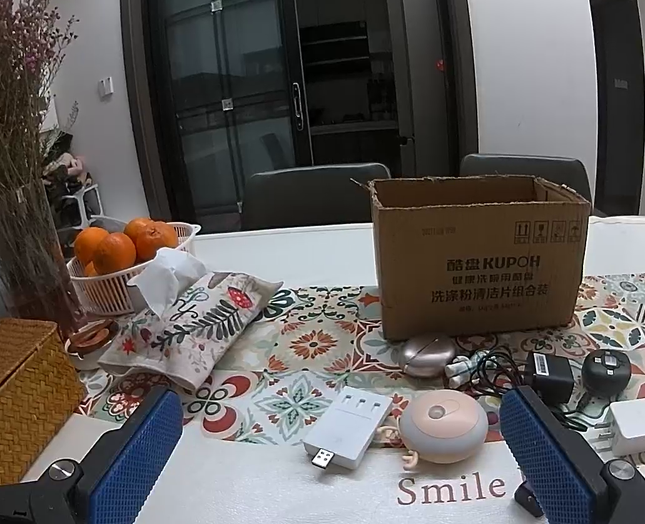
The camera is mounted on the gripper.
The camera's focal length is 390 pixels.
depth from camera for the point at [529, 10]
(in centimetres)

Roughly 118.3 cm from the viewpoint.

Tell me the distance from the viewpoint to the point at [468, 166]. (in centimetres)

That's 93.2 cm.

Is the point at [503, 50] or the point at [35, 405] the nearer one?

It's the point at [35, 405].

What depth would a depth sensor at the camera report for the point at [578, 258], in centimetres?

Depth: 34.7 cm.

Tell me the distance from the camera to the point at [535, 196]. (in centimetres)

It's about 45.6 cm away.

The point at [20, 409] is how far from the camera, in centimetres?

Approximately 27.0 cm.

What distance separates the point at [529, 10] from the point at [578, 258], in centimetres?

Straight line: 146.5 cm.

